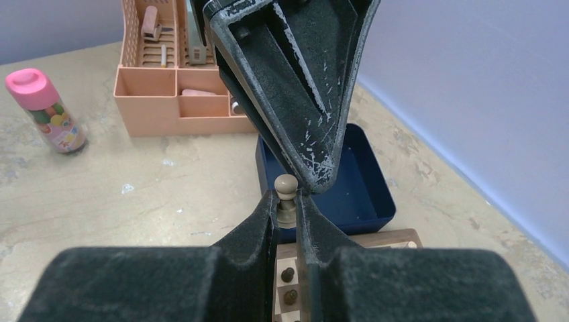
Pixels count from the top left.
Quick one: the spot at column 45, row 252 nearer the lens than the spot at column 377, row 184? Yes
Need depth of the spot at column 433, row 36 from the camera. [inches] 21.1 inches
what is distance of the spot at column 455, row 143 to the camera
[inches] 23.2 inches
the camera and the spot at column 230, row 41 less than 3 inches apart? No
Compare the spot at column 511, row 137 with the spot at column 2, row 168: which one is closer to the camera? The spot at column 2, row 168
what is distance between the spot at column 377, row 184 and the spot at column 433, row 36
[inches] 12.0 inches
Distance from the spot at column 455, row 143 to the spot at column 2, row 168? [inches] 30.1 inches
